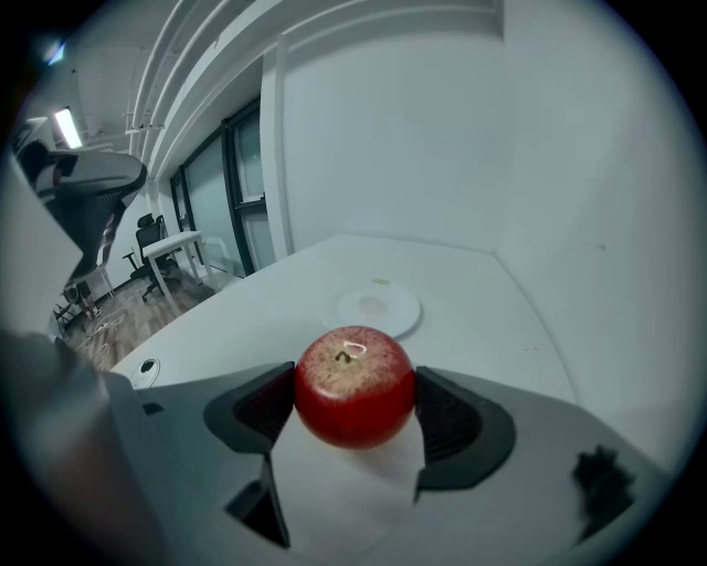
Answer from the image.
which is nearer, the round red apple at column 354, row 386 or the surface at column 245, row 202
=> The round red apple at column 354, row 386.
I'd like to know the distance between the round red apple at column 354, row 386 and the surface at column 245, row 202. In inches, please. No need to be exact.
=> 67in.
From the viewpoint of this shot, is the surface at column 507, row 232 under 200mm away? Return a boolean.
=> False
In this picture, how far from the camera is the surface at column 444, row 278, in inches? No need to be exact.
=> 13in.
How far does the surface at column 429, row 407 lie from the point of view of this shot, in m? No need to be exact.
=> 0.06m.
